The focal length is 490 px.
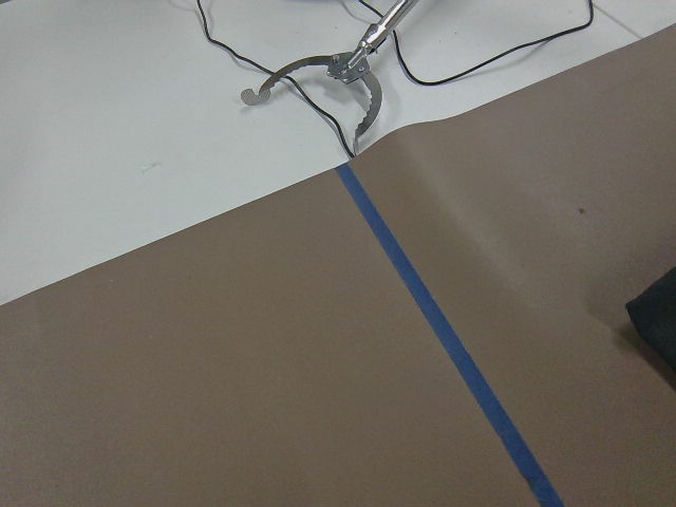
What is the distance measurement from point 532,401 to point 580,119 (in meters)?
0.218

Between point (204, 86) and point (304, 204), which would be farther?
point (204, 86)

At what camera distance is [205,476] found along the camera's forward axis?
26.2 centimetres

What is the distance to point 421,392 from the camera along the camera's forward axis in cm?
27.1

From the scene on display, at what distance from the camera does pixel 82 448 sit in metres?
0.279

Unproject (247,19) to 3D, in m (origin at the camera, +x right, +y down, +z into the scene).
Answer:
(-0.124, -0.324, 0.672)

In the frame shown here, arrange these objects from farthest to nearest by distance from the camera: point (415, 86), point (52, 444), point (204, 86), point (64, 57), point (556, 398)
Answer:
1. point (64, 57)
2. point (204, 86)
3. point (415, 86)
4. point (52, 444)
5. point (556, 398)

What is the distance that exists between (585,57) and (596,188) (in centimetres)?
30.9

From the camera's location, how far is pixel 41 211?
521 millimetres

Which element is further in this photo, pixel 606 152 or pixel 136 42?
pixel 136 42

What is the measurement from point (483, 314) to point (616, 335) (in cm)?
7.2

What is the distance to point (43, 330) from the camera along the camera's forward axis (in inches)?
12.74

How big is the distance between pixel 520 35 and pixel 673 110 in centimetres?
28.1

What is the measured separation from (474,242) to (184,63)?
1.606ft

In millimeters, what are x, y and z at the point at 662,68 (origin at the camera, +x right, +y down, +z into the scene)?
(252, -146, 379)

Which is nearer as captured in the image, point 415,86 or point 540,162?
point 540,162

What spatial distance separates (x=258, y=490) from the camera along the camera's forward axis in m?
0.256

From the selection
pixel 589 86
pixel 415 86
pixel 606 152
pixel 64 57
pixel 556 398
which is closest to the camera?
pixel 556 398

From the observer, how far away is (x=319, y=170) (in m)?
0.508

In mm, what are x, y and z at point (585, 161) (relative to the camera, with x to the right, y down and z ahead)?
(172, -66, 341)

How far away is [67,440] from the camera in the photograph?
282 mm

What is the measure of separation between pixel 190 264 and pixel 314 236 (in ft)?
0.285

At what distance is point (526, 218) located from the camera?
1.058 feet
